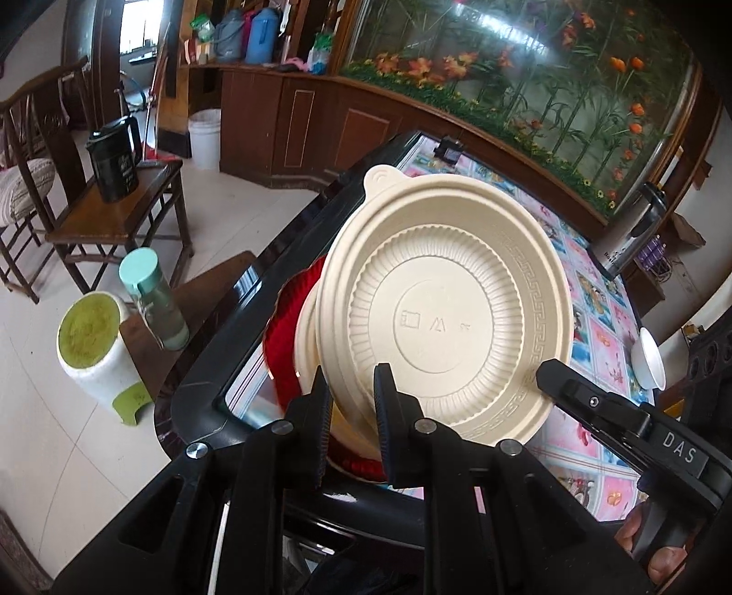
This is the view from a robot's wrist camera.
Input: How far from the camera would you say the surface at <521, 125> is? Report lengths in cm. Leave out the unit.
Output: 101.0
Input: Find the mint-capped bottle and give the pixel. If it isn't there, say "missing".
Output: <153, 300>
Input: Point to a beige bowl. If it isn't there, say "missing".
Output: <446, 316>
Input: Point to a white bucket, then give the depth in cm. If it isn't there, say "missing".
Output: <205, 137>, 138.5 cm
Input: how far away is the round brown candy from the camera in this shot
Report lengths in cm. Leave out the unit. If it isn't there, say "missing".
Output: missing
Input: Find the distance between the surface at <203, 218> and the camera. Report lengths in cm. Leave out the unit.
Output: 129.9
